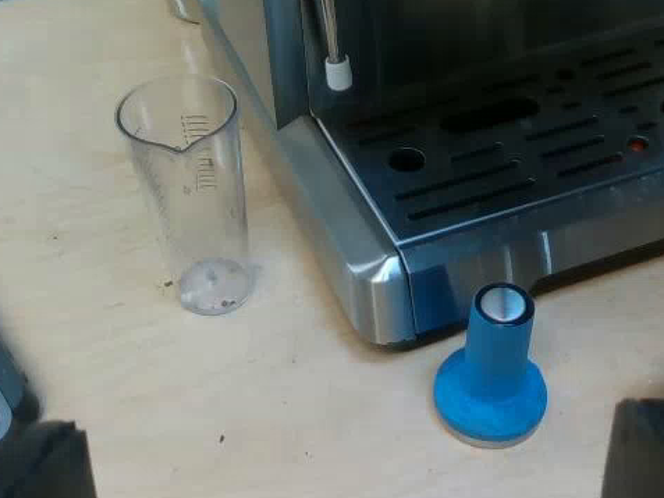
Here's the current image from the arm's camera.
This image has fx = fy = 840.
Looking through the camera, the spot at x=208, y=291 is about 42.3 cm away.
The distance from the camera to the spot at x=146, y=252 is 46.9 cm.
Relative to the camera, the spot at x=316, y=333 sits at a depth of 42.2 cm.
Measured from the camera, the spot at x=639, y=394 is 38.8 cm away.
The spot at x=652, y=159 sits 41.9 cm from the camera.
The range offset of the spot at x=20, y=233 beyond the spot at x=656, y=424 is 38.2 cm.
